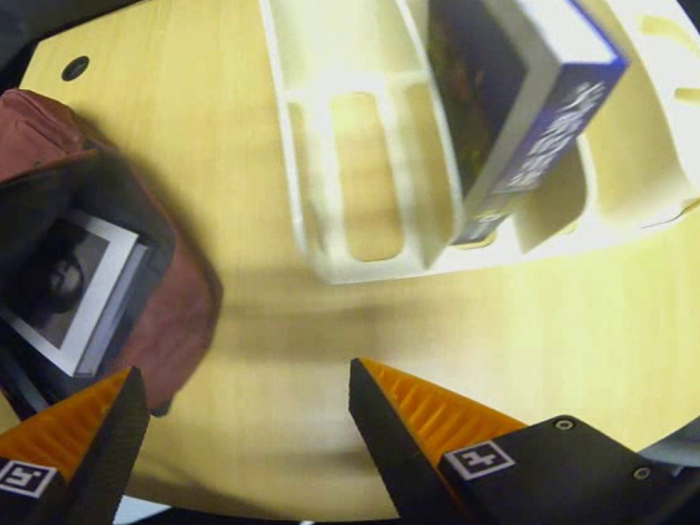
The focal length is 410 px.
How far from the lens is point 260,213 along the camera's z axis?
0.363 metres

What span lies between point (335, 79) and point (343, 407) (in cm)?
34.7

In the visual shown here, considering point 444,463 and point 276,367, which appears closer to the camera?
point 444,463

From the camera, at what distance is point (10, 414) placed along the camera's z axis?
0.342 meters

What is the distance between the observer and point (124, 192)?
29.7 centimetres

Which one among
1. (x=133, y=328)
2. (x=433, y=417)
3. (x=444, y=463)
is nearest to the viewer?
(x=444, y=463)

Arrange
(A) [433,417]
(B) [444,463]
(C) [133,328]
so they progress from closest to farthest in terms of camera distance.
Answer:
(B) [444,463], (A) [433,417], (C) [133,328]

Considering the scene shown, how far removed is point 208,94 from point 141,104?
0.313ft

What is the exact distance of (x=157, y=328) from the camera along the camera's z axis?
0.975 feet

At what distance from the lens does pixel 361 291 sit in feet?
1.117

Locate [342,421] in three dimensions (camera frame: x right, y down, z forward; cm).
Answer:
(0.3, 15.5, 32.2)

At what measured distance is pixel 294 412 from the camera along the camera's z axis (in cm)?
32.7

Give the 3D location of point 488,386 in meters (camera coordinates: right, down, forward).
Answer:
(0.124, 0.120, 0.311)

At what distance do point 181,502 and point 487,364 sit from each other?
0.327 m

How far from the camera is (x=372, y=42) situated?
31.8cm

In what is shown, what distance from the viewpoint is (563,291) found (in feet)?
1.047

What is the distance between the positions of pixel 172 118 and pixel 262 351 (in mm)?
311

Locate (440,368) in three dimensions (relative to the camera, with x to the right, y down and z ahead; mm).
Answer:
(80, 100, 320)

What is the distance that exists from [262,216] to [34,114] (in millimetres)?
275

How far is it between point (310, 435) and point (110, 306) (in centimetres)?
22.2

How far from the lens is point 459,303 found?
1.078 feet

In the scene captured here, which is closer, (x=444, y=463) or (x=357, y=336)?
(x=444, y=463)

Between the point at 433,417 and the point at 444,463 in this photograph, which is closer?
the point at 444,463
